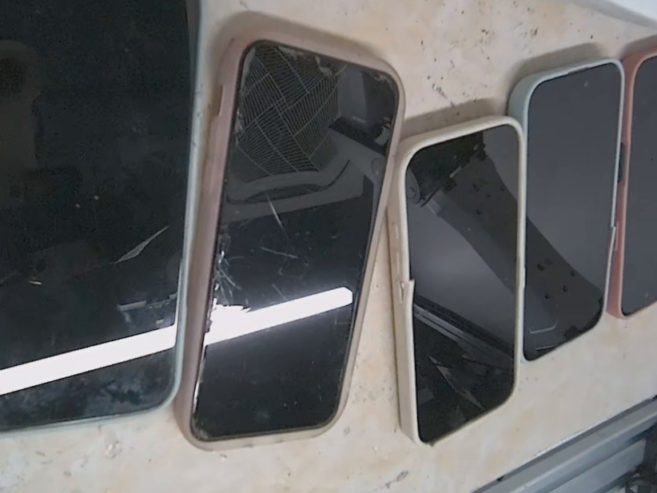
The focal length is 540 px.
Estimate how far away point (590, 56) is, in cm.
27.5
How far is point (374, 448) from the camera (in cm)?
27.4
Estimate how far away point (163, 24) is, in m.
0.17
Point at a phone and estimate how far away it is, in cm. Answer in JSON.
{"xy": [564, 103], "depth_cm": 26.4}
